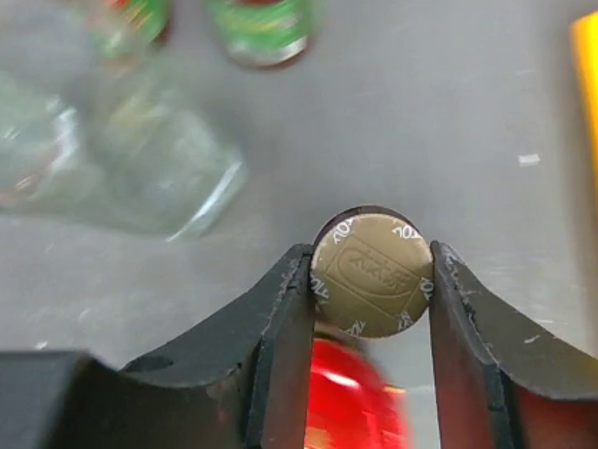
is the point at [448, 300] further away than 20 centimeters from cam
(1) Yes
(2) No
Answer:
(2) No
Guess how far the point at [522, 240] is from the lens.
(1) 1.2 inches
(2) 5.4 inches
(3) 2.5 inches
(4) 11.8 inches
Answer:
(4) 11.8 inches
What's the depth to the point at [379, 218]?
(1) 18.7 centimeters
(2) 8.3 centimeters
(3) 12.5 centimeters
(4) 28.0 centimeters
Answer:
(3) 12.5 centimeters
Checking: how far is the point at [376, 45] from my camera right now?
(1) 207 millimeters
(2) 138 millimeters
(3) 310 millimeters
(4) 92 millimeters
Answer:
(3) 310 millimeters
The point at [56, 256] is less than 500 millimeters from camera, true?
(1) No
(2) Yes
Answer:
(2) Yes
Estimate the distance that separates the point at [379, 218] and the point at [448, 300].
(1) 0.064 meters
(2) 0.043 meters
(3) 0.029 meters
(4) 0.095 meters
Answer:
(3) 0.029 meters
